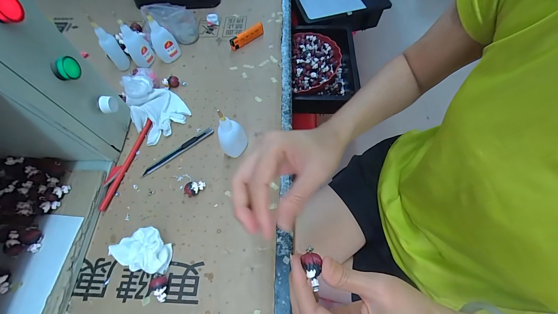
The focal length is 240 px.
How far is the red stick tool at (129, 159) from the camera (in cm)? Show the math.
Opposite edges: (148, 118), (99, 209)
Actual size across the view ~ 16.7 cm
Size in the image = sqrt((148 - 99)**2 + (209 - 118)**2) = 103 px
Distance = focal length * actual size / size in the image = 240 * 16.7 / 103 = 38.9 cm
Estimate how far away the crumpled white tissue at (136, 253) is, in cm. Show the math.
Opposite edges: (108, 250), (172, 250)
Actual size across the view ~ 8.6 cm
Size in the image = 172 - 108 = 64 px
Distance = focal length * actual size / size in the image = 240 * 8.6 / 64 = 32.2 cm
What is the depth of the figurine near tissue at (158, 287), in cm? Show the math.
Opposite edges: (162, 274), (159, 302)
Actual size across the view ~ 3.5 cm
Size in the image = sqrt((162 - 159)**2 + (302 - 274)**2) = 28 px
Distance = focal length * actual size / size in the image = 240 * 3.5 / 28 = 30.0 cm
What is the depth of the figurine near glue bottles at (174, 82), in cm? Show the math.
Opposite edges: (164, 87), (186, 82)
Actual size across the view ~ 4.3 cm
Size in the image = sqrt((186 - 164)**2 + (87 - 82)**2) = 23 px
Distance = focal length * actual size / size in the image = 240 * 4.3 / 23 = 44.9 cm
